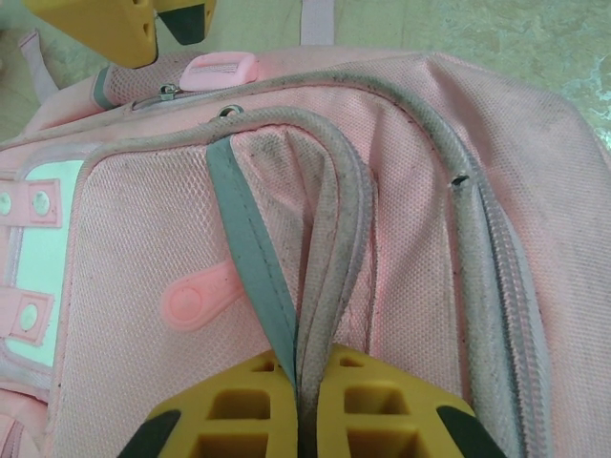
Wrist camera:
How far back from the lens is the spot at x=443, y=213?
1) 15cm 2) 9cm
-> 2
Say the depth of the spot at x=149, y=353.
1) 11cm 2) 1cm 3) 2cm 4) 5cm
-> 1
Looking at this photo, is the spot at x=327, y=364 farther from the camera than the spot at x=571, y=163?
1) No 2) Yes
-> 1
